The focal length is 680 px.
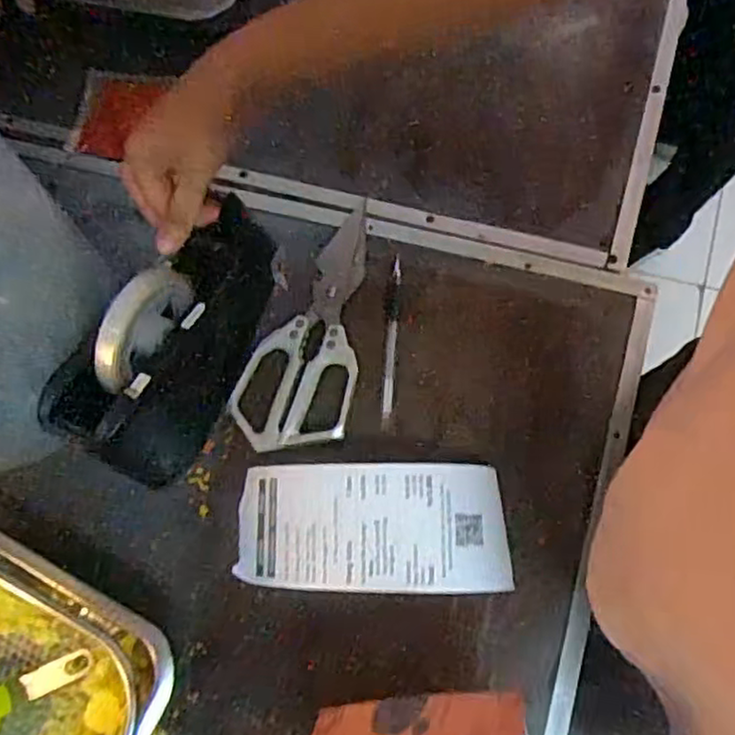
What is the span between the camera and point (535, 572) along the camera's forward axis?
1.509 feet

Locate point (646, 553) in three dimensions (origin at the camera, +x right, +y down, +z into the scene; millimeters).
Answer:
(130, 86, 317)

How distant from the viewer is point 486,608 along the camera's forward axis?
17.88 inches

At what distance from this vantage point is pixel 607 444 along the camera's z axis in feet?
1.57

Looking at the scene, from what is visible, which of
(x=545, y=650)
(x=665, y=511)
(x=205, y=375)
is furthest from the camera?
(x=205, y=375)

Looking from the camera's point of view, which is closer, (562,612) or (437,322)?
(562,612)

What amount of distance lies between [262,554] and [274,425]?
0.09 metres

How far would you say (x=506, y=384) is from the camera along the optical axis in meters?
0.50

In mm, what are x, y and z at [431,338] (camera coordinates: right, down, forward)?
(48, -21, 509)

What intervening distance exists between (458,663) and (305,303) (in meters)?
0.27

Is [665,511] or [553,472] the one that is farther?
[553,472]

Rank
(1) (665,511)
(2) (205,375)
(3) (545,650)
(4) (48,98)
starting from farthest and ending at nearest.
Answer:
(4) (48,98) → (2) (205,375) → (3) (545,650) → (1) (665,511)

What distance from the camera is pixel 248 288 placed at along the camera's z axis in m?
0.52

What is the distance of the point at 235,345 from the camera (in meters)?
0.51

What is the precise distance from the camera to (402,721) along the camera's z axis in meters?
0.34

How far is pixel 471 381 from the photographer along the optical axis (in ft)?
1.64

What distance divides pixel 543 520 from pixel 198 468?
0.815ft

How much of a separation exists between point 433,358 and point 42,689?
0.35 m

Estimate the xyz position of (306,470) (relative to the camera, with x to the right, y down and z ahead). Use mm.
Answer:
(-41, 69, 459)

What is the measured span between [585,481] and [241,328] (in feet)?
0.89

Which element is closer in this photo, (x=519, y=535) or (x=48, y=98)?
(x=519, y=535)

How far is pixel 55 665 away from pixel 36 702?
0.03 m

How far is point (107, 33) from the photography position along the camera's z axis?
24.93 inches
